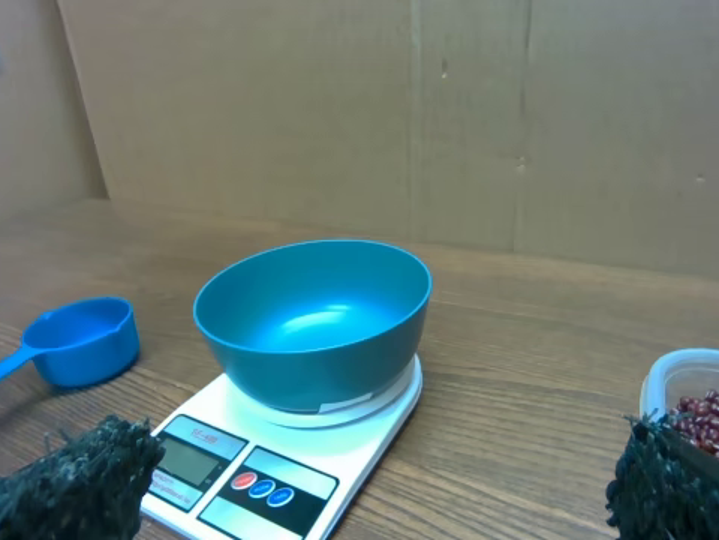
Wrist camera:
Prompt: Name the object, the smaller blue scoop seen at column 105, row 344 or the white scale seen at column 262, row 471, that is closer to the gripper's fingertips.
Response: white scale

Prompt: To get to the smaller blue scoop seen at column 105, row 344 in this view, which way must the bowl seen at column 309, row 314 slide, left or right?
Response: left

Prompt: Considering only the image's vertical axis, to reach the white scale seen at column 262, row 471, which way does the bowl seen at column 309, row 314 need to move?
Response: down

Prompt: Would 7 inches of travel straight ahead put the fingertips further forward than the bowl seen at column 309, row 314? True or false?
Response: false

